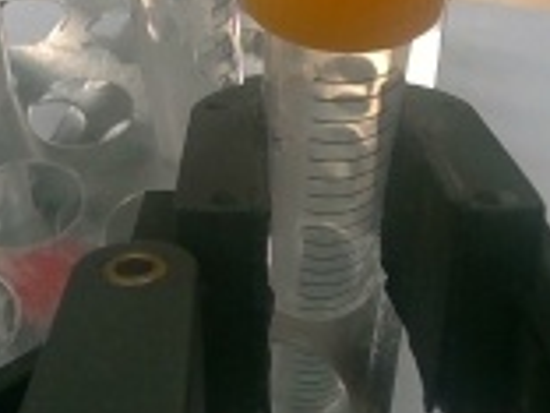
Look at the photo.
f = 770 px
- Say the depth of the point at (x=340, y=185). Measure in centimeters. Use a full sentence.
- As far as I can tell, the point at (x=340, y=185) is 8.3 cm from the camera.
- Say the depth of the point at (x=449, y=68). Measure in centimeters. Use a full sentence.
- As far as I can tell, the point at (x=449, y=68) is 27.3 cm from the camera.
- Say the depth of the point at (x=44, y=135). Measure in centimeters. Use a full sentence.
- As far as I can tell, the point at (x=44, y=135) is 13.3 cm from the camera.
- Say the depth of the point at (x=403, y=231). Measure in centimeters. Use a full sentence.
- As far as I can tell, the point at (x=403, y=231) is 8.8 cm from the camera.
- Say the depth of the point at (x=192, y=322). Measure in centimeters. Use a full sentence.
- As far as I can tell, the point at (x=192, y=322) is 6.4 cm from the camera.
